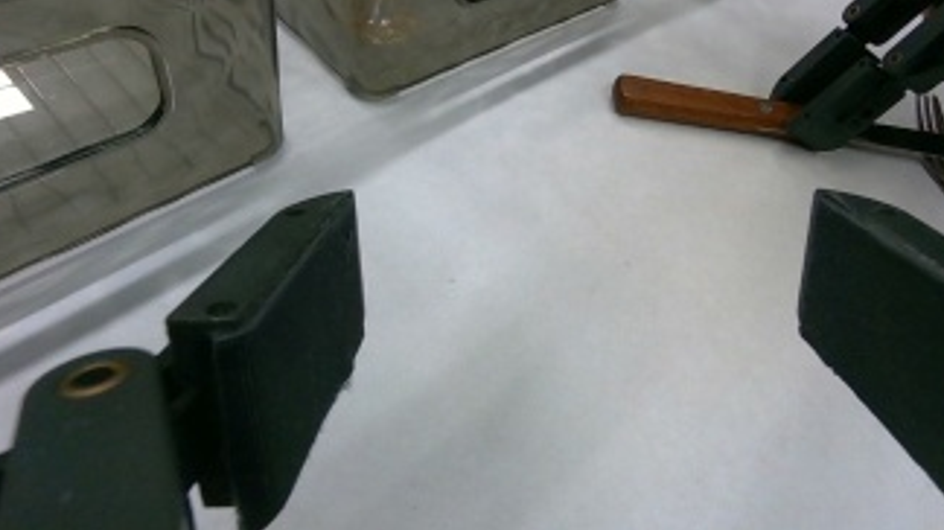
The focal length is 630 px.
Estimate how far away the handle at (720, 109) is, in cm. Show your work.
Actual size ≈ 7.5 cm
Endpoints: (612, 92), (787, 121)
Size in pixels = √((787 − 612)² + (121 − 92)²) = 177 px
Depth = focal length × actual size ÷ size in pixels = 630 × 7.5 ÷ 177 = 26.7 cm
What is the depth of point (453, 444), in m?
0.154
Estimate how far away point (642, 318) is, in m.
0.191
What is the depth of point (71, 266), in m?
0.160
